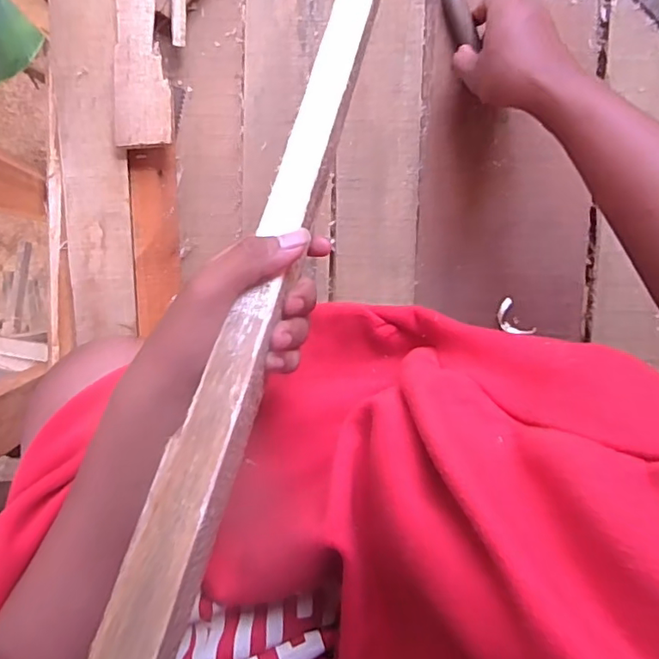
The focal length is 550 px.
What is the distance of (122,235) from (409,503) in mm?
355

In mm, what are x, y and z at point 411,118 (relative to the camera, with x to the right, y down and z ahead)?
(76, -210, 543)

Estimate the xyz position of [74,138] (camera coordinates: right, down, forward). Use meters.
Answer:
(-0.228, -0.170, 0.447)

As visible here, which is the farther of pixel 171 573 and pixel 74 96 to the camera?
pixel 74 96

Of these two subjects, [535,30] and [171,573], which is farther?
[535,30]

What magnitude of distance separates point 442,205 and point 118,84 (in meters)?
0.33

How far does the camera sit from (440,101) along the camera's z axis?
0.55 m

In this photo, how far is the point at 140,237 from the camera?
490mm

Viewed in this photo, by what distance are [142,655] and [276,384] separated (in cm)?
21.9

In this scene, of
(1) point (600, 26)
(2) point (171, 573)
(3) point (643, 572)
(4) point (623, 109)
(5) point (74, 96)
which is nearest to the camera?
(3) point (643, 572)

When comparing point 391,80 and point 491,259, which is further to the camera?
point 491,259

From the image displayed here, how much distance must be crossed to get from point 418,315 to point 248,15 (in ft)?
1.11

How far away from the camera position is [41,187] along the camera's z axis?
469 millimetres

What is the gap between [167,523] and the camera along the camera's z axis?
0.874ft

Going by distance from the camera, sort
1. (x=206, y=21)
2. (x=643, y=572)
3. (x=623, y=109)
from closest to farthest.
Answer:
(x=643, y=572) → (x=623, y=109) → (x=206, y=21)

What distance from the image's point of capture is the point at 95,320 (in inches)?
18.88

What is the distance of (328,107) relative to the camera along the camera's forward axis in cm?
34.8

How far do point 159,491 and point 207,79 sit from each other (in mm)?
411

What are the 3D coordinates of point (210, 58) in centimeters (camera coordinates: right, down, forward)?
(-12.0, -26.9, 51.3)

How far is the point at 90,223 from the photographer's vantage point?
465 mm

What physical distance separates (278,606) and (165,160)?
38.0 cm

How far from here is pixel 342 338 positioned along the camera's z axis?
1.456 feet

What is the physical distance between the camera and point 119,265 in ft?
1.59
